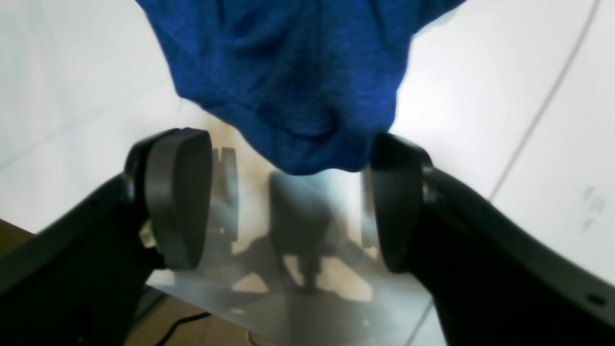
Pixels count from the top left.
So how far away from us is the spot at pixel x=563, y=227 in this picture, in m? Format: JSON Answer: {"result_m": 0.135}
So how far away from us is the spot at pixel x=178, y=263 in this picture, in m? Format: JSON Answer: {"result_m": 0.087}
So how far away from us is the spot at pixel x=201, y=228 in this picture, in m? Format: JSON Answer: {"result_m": 0.099}
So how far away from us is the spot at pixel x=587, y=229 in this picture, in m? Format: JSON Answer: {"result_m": 0.134}
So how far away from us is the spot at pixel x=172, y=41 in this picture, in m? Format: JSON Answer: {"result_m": 0.136}
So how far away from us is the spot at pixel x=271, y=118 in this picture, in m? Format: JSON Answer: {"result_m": 0.122}
